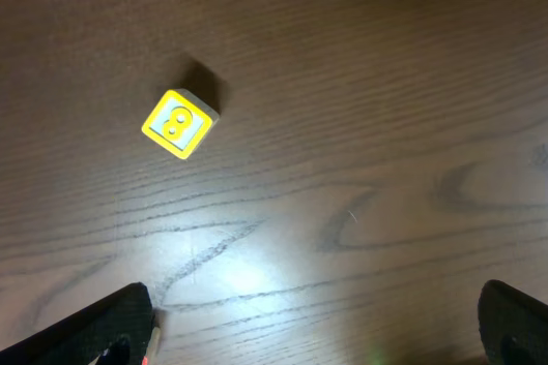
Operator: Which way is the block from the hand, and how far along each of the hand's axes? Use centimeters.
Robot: It needs 7.3cm left, 2.5cm up and 11.4cm forward.
